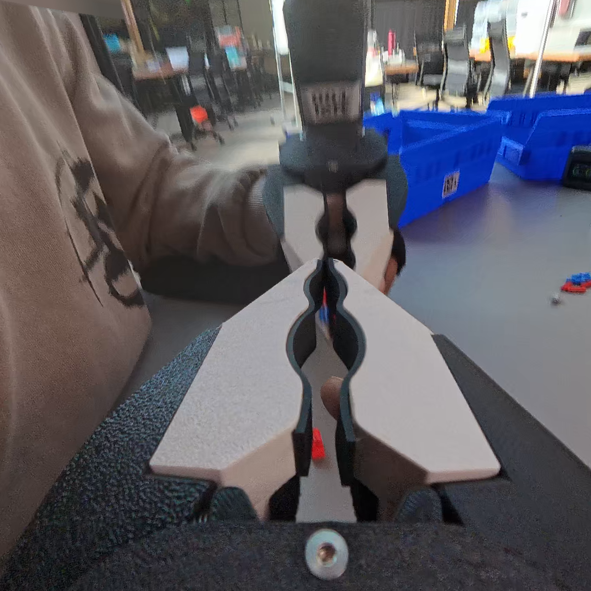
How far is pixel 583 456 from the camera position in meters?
0.195

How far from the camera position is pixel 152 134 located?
15.00 inches

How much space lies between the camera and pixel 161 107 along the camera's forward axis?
4907mm

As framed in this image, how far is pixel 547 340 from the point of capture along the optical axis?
0.274 meters

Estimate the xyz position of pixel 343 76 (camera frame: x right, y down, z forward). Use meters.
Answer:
(0.031, -0.134, 0.224)

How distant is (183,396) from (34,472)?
0.642 feet

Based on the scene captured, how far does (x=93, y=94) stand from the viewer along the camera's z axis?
1.120 feet

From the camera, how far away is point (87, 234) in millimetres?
290

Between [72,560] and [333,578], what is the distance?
0.037 meters

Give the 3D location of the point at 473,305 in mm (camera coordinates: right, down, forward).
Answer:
(166, 8, 325)

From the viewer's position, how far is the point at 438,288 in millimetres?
355

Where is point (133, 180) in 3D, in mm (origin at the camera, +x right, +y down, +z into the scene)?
(-145, -106, 357)

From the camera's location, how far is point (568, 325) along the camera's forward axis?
285 mm

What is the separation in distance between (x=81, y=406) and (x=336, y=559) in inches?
9.72

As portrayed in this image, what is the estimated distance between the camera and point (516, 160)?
1.875 feet
